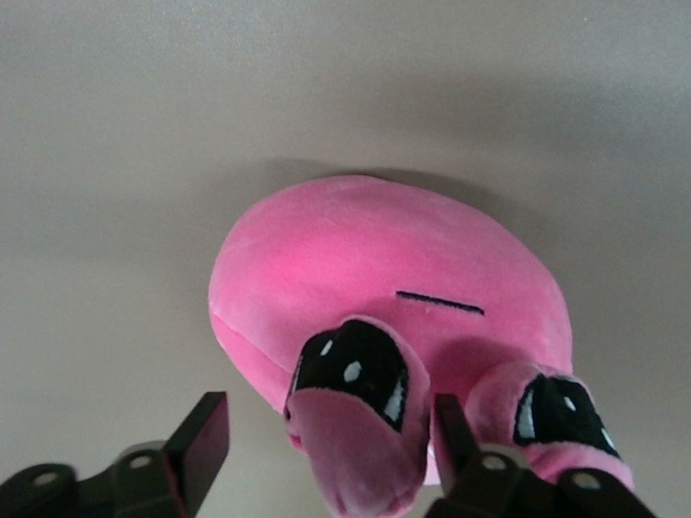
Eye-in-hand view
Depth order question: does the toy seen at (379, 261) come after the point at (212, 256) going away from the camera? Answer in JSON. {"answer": false}
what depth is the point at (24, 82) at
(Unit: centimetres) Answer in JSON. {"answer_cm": 27.5}
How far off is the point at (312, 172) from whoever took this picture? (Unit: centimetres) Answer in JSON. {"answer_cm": 28.9}
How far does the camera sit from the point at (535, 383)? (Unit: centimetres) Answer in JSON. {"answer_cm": 14.7}
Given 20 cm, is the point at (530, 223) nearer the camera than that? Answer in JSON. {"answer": false}
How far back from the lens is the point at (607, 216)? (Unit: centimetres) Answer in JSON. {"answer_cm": 29.2}
